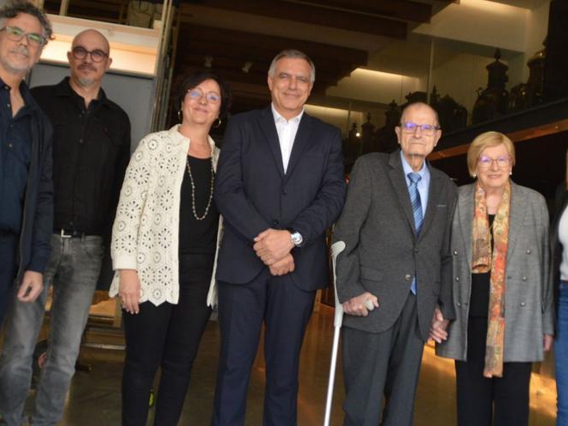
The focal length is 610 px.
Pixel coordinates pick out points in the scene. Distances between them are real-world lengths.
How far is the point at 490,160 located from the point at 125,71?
2420 mm

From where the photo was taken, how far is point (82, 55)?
9.60 feet

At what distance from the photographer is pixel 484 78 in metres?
9.45

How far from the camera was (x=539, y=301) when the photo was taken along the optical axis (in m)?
2.60

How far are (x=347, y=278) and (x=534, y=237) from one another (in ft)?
2.83

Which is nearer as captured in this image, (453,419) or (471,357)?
(471,357)

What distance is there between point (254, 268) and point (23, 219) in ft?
2.93

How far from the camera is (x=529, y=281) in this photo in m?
2.60

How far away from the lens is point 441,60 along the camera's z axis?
10433 mm

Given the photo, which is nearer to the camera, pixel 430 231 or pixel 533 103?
pixel 430 231

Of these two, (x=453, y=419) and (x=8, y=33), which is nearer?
(x=8, y=33)

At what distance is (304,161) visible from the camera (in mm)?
2620

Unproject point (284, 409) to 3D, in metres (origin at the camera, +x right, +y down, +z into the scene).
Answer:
(0.00, 0.79, 2.47)

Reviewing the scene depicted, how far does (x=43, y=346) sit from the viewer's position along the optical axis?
390 centimetres

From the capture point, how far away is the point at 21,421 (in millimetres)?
2701

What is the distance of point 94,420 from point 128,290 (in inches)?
46.5

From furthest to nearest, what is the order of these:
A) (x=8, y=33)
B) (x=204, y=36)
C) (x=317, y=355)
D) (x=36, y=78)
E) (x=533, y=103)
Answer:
(x=204, y=36), (x=533, y=103), (x=317, y=355), (x=36, y=78), (x=8, y=33)

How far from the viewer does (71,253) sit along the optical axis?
2.72m

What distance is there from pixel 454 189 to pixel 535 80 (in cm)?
596

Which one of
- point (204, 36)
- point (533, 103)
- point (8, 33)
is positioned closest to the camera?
point (8, 33)

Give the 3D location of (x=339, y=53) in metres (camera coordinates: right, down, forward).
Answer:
(0.98, -2.82, 10.81)

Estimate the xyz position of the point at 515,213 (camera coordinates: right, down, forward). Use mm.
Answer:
(1022, 0, 2669)

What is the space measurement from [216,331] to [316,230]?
17.7 ft
